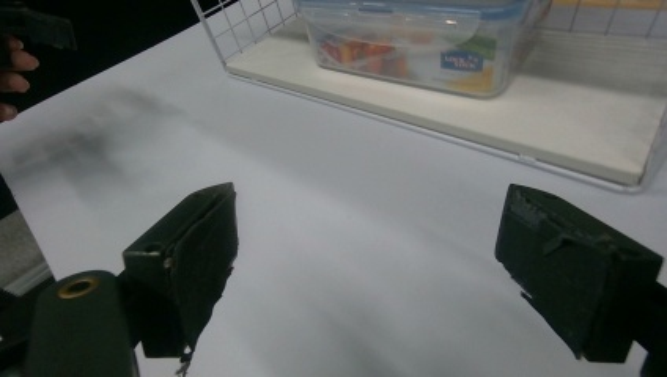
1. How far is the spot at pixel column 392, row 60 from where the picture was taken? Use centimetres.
around 27.9 cm
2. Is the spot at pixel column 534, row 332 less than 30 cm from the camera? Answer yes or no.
yes
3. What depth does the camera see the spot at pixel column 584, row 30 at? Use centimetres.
around 29.7 cm
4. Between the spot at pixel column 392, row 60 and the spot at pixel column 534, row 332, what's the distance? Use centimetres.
around 21.5 cm
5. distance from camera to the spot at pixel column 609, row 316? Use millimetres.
around 63 mm
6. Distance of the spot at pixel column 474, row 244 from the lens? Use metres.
around 0.192 m
